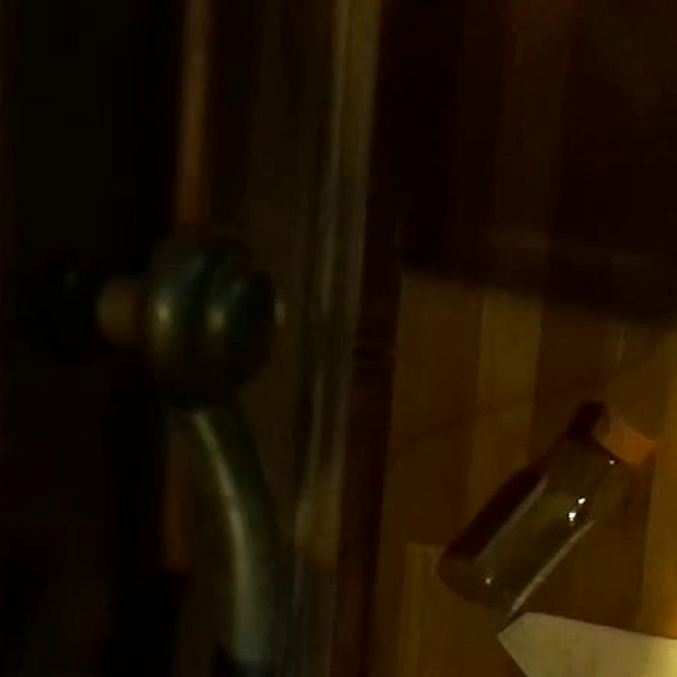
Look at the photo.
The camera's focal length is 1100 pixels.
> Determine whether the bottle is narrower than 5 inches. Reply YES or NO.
YES
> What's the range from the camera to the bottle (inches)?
35.6
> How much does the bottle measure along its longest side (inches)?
7.9
